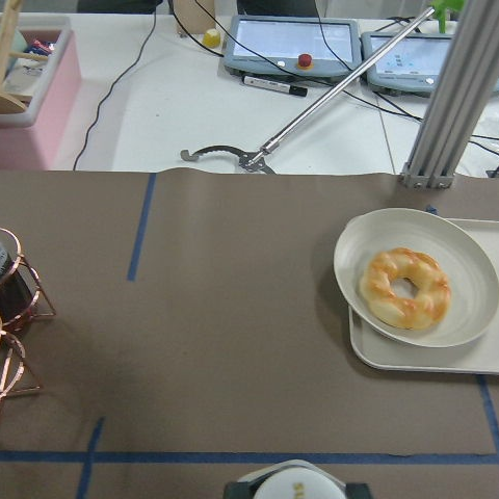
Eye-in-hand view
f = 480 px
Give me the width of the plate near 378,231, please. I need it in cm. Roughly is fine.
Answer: The plate near 378,231 is approximately 19cm in width.
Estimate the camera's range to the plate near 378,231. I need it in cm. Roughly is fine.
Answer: The plate near 378,231 sits 62cm from the camera.
